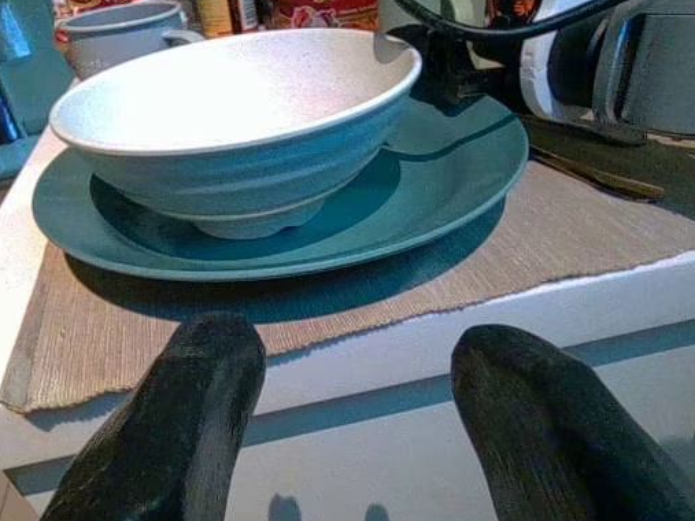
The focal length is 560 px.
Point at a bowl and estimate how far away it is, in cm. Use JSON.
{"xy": [244, 148], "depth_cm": 17.6}
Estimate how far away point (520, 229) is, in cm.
24.0
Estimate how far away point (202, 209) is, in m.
0.210
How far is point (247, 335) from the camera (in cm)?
9.4
